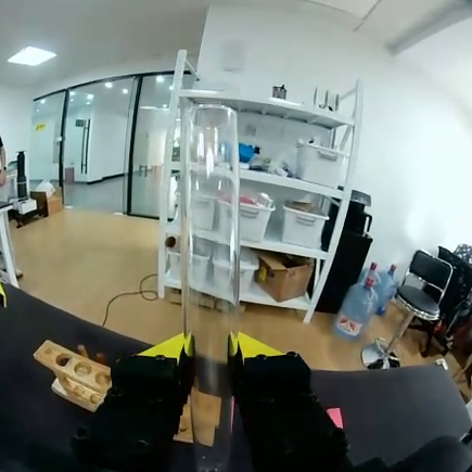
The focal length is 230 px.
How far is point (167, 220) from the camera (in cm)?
149.0
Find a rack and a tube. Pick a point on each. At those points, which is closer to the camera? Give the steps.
Rack: pixel (283, 110), depth: about 123.4 cm
Tube: pixel (212, 153), depth: about 9.2 cm
Depths: 9.2 < 123.4
Answer: tube
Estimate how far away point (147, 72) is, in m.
2.541
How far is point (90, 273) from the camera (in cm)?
187.9
